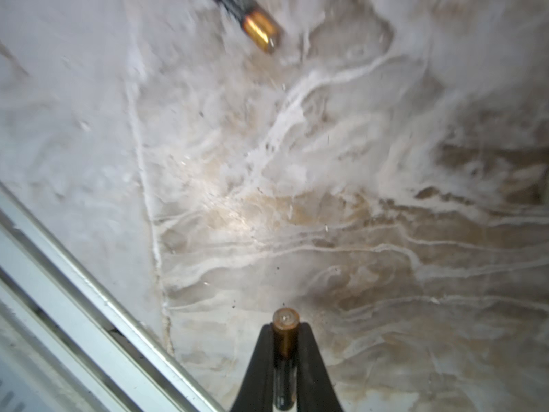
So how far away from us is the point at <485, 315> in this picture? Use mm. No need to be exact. 105 mm
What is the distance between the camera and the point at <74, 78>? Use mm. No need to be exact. 124 mm
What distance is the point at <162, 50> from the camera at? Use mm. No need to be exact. 114 mm
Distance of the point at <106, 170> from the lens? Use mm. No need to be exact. 129 mm
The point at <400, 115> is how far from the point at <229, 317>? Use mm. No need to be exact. 127 mm
